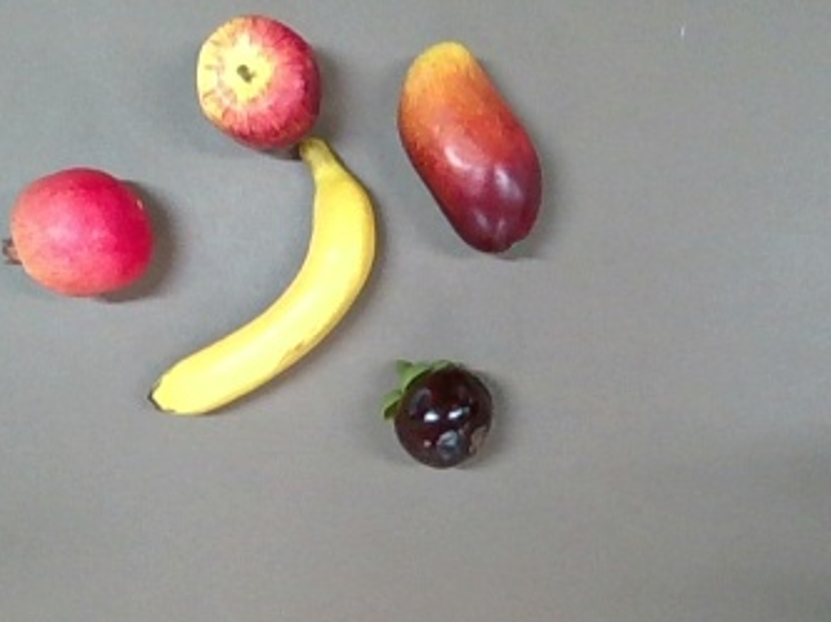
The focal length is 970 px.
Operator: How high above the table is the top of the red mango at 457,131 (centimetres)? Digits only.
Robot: 5.4
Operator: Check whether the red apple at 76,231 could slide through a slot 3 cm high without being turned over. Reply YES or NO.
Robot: NO
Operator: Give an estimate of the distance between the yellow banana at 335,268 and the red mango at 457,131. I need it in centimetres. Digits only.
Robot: 10.5
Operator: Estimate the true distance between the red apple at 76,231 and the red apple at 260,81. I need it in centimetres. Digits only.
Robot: 13.5
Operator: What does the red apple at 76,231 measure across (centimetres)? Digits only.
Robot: 7.6
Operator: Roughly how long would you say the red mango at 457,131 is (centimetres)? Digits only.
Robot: 11.6
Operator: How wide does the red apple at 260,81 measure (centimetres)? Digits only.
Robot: 6.6
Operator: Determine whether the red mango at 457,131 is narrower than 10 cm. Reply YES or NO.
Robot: YES
